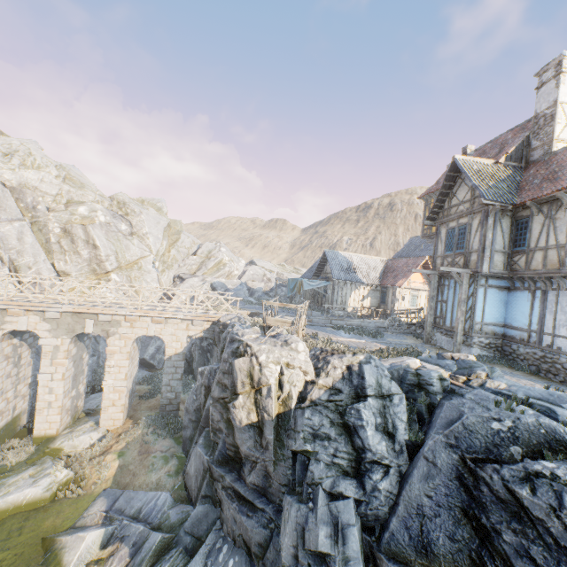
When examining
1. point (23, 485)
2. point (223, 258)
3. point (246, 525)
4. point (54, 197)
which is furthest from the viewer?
point (223, 258)

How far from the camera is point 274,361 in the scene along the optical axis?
9.56 meters

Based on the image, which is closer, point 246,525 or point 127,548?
point 246,525

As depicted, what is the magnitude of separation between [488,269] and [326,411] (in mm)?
10069

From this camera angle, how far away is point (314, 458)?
25.2 ft

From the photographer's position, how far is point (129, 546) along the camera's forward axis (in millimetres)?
9508

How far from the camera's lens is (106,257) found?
98.2 feet

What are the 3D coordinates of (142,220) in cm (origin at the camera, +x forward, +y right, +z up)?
(3531, -1760, 789)

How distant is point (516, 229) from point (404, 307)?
15.4 meters

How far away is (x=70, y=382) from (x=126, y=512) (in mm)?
8610

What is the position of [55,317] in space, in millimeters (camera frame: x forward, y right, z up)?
(14836, -11938, -1785)

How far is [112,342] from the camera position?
52.0 feet

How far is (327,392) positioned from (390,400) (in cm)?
187

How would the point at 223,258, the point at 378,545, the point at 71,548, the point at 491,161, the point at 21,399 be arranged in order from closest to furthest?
the point at 378,545
the point at 71,548
the point at 491,161
the point at 21,399
the point at 223,258

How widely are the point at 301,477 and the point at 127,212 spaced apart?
36902 millimetres

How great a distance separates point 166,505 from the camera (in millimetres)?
11148

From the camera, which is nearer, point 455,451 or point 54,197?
point 455,451

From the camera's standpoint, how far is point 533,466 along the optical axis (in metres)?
5.73

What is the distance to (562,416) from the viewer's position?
253 inches

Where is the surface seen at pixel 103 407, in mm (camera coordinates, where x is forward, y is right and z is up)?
(15805, -10051, -6890)

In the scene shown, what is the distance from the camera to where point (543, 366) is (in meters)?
11.1

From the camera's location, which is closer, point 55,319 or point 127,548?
point 127,548

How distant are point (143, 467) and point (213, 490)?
193 inches
